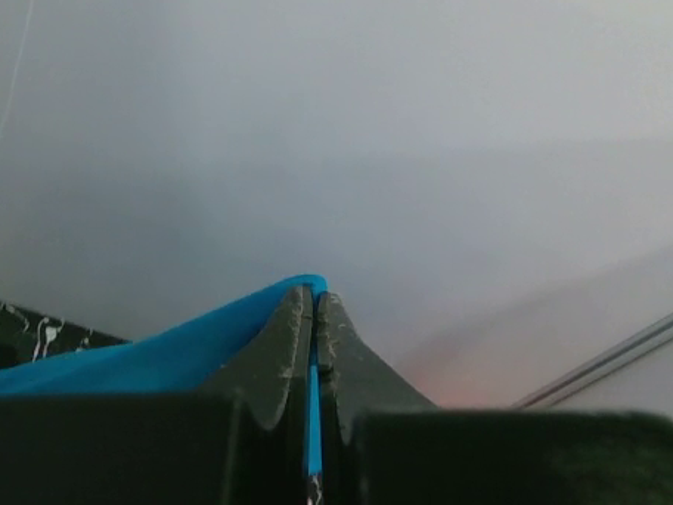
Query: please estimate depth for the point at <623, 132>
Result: 63.1 cm
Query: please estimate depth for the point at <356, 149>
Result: 60.0 cm
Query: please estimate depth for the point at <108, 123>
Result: 53.5 cm
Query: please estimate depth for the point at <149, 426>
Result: 3.3 cm
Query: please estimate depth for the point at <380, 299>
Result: 80.2 cm
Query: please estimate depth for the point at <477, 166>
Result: 64.0 cm
